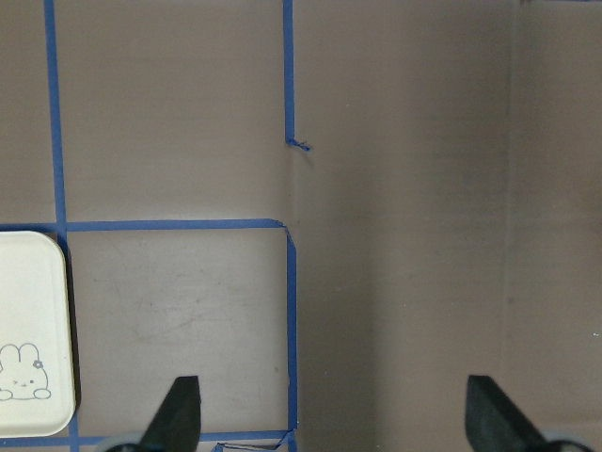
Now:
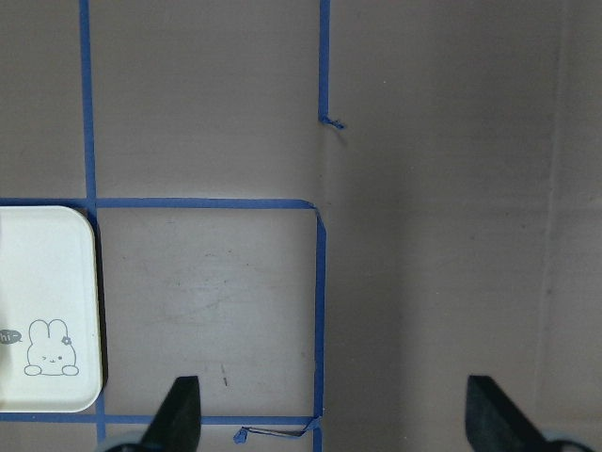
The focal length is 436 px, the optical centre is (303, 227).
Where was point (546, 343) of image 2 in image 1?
[508, 350]
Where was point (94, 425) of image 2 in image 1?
[68, 447]
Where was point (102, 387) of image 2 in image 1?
[75, 409]
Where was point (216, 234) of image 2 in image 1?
[188, 255]
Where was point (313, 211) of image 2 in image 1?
[283, 230]
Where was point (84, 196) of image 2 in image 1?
[53, 220]
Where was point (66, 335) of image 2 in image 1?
[37, 359]
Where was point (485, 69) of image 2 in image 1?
[443, 91]
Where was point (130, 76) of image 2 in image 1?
[98, 101]
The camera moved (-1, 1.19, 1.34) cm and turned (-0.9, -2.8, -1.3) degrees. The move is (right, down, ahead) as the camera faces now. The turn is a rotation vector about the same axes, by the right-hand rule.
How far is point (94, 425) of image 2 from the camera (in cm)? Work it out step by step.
Same point in image 1: (68, 447)
Lens distortion: small
With the camera's turn undone = (68, 447) rotated by (0.9, 2.8, 1.3) degrees = (92, 428)
Parallax in y = 428 − 425 = 3 px, too small to triangulate
Estimated depth ≈ 48.2 cm
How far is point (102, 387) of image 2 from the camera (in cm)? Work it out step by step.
Same point in image 1: (75, 409)
Lens distortion: small
With the camera's turn undone = (75, 409) rotated by (0.9, 2.8, 1.3) degrees = (99, 392)
Parallax in y = 392 − 387 = 5 px, too small to triangulate
Estimated depth ≈ 47.7 cm
